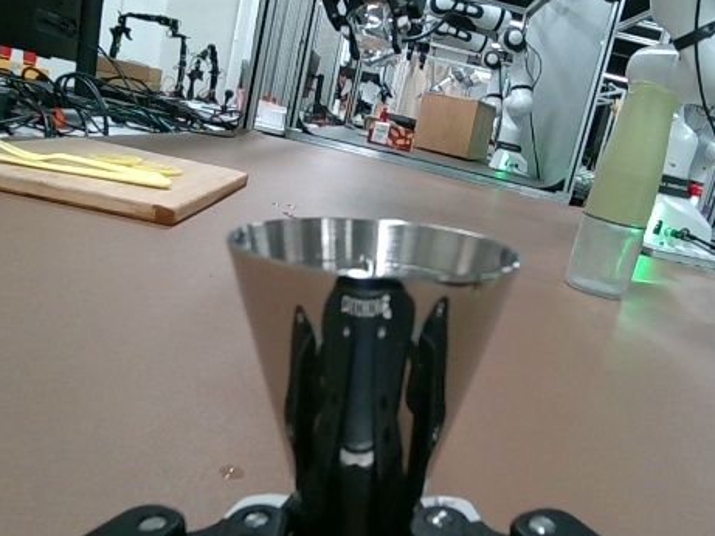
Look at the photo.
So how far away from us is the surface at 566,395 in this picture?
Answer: 0.360m
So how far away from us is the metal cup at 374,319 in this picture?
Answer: 0.080m
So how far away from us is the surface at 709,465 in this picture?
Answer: 0.304m
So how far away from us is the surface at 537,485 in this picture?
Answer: 0.256m
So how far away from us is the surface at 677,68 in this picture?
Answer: 1.001m
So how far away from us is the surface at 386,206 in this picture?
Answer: 0.947m
